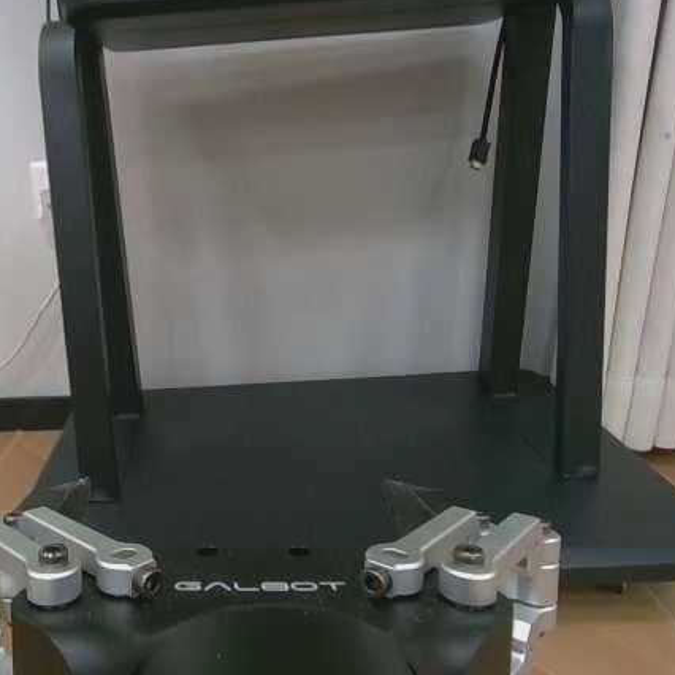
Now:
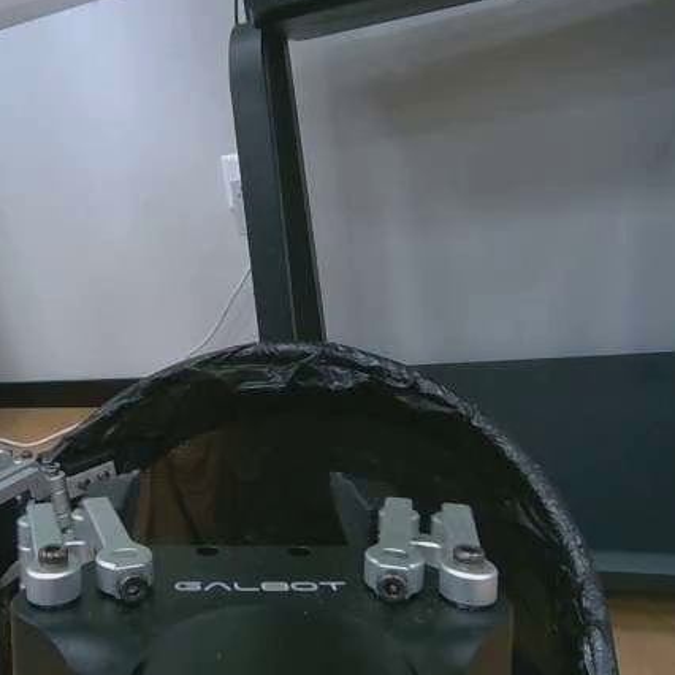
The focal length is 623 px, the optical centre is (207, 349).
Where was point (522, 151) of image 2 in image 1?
[321, 184]
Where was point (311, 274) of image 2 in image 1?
[123, 291]
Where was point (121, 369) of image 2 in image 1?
out of view
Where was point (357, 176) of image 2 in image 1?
[170, 195]
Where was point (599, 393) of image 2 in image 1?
[387, 410]
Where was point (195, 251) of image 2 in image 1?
out of view
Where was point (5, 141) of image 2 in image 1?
out of view
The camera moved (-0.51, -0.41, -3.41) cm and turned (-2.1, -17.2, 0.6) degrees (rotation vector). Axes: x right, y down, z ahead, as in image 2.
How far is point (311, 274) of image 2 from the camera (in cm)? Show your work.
Match in image 1: (123, 291)
Lens distortion: small
Corrected for the turn = (123, 291) rotated by (2.1, 17.2, -0.6) degrees = (311, 267)
Parallax in y = 267 − 274 = -7 px, too small to triangulate
Depth ≈ 84.7 cm
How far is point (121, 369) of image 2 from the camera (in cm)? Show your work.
Match in image 1: out of view, so can't triangulate
Depth ≈ 118.8 cm
